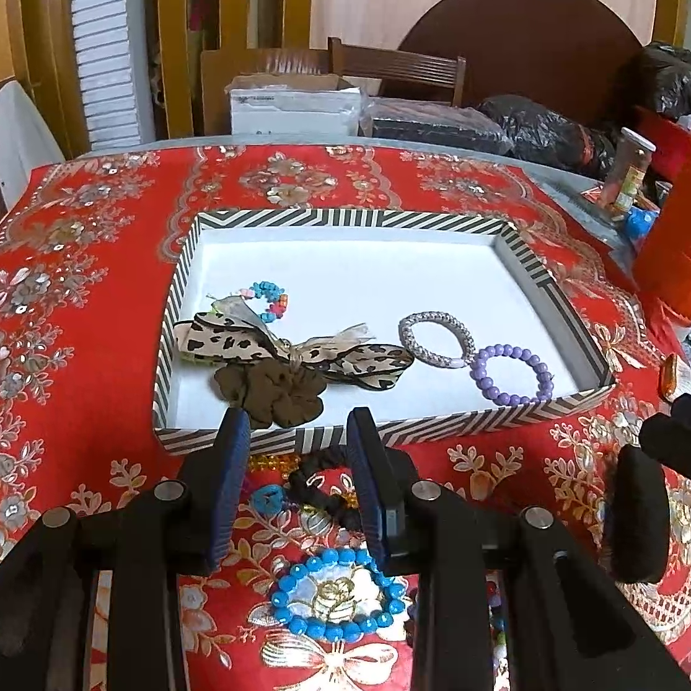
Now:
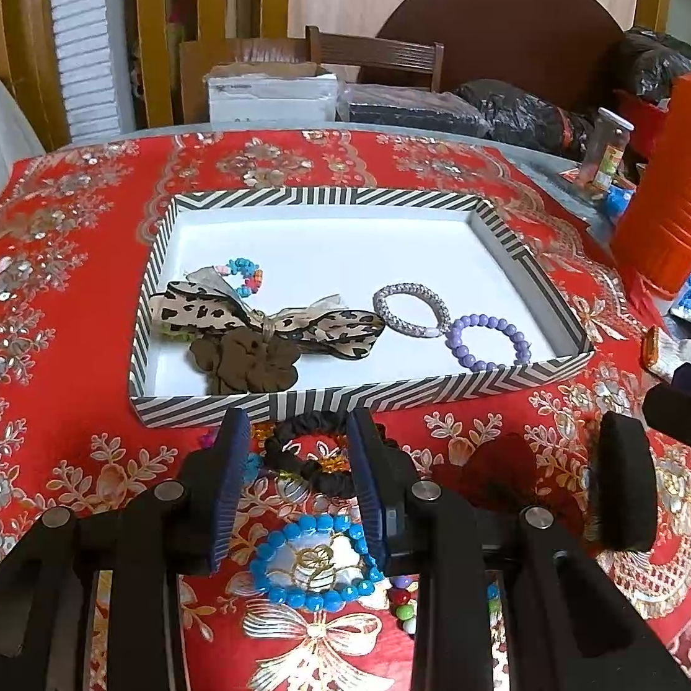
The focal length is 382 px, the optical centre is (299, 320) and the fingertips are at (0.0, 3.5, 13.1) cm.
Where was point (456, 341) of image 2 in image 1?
[480, 372]
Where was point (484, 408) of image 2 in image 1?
[506, 441]
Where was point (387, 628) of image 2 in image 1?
[402, 658]
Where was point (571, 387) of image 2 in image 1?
[591, 418]
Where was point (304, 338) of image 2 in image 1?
[331, 369]
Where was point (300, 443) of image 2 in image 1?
[324, 476]
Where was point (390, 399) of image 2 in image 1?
[415, 434]
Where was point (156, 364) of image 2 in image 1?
[179, 391]
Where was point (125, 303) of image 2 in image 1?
[146, 324]
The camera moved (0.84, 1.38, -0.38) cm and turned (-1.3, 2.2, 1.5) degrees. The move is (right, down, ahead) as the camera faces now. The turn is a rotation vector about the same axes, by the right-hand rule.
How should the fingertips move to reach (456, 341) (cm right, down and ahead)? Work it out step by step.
Same point in image 1: (480, 372)
Lens distortion: too large to triangulate
Depth: about 27.1 cm
Right of the camera: about 11.8 cm
Down from the camera: about 1.5 cm
From the fingertips = (right, down, depth) - fingertips = (11.8, 1.5, 27.1) - (0.0, 3.5, 13.1) = (11.8, -2.0, 14.0) cm
Is that point where the fingertips would close? no
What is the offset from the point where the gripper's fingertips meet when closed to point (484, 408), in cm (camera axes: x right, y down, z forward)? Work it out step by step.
Same point in image 1: (506, 441)
Lens distortion: too large to triangulate
Depth: about 24.0 cm
Right of the camera: about 12.9 cm
Down from the camera: about 6.1 cm
From the fingertips = (right, down, depth) - fingertips = (12.9, 6.1, 24.0) - (0.0, 3.5, 13.1) = (12.9, 2.6, 10.9) cm
Is that point where the fingertips would close? no
